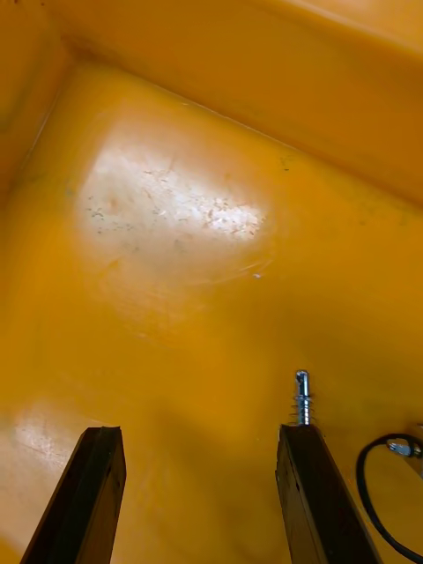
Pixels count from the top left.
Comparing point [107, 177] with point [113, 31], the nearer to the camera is point [113, 31].
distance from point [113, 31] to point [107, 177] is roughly 5.6 cm
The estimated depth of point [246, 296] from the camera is 14.6 cm.
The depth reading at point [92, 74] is 15.9 cm.
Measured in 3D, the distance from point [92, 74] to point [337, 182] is 12.1 cm.
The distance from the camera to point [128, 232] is 15.4 cm.
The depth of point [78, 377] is 15.4 cm.
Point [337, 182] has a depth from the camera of 14.2 cm.
